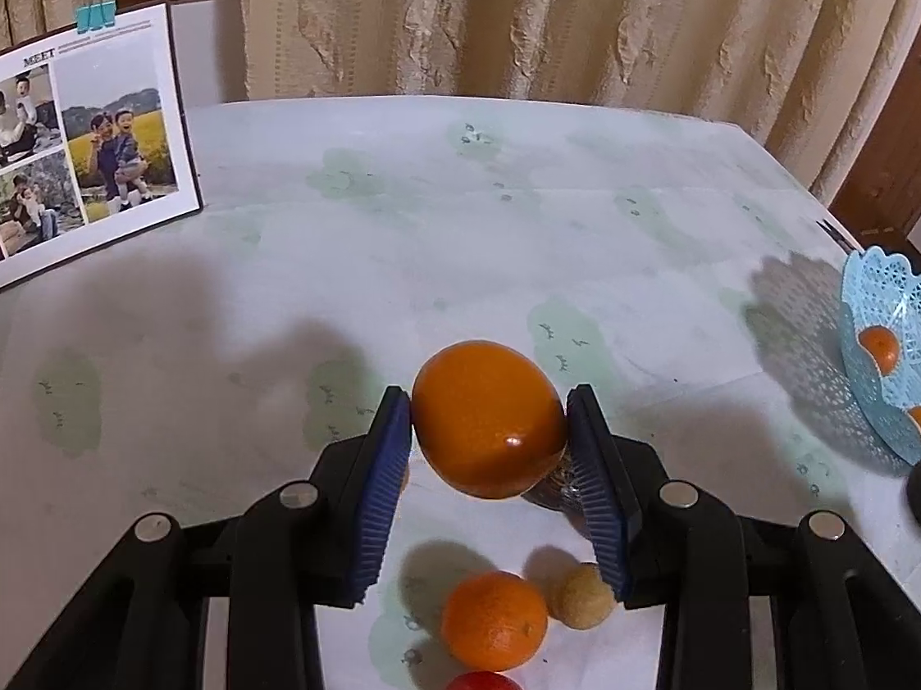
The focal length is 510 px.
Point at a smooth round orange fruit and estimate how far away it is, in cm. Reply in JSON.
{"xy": [488, 416], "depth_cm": 10.8}
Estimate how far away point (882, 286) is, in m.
0.33
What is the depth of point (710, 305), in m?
0.32
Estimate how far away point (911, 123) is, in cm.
122.7
